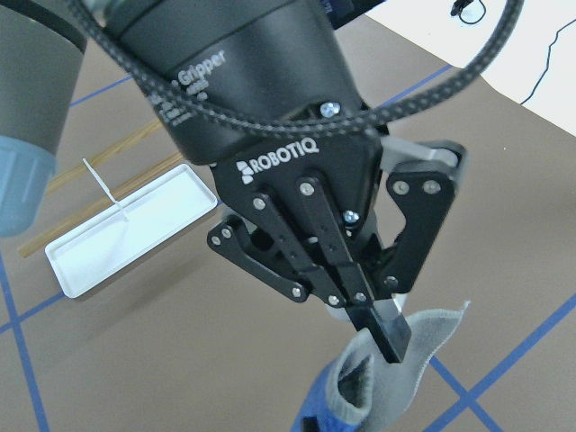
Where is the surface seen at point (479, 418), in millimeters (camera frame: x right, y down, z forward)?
(194, 208, 424)

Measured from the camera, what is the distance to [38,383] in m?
0.50

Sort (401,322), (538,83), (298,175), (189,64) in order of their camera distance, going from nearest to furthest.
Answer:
(189,64), (298,175), (401,322), (538,83)

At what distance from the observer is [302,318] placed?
509mm

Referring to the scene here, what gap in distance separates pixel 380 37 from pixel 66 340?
0.76 metres

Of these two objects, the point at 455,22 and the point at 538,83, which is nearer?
the point at 538,83

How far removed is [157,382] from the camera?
19.15 inches

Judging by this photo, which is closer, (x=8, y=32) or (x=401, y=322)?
(x=8, y=32)

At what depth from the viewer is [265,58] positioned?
140 millimetres

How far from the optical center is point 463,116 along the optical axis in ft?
2.22

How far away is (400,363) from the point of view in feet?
0.76

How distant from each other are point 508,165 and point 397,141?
533 millimetres

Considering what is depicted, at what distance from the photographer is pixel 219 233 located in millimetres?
209

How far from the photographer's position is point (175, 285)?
55.9 centimetres

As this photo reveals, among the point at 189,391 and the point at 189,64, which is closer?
the point at 189,64

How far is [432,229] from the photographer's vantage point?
0.16m

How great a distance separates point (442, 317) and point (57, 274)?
21.05 inches

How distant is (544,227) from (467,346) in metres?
0.20

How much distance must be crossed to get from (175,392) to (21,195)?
13.67 inches

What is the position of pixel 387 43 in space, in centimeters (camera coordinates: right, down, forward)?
(19.3, -33.6, 81.8)

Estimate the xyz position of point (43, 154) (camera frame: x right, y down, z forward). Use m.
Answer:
(-0.123, -0.030, 0.208)

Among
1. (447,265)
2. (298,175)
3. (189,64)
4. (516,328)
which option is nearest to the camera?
(189,64)

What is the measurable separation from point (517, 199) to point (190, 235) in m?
0.46
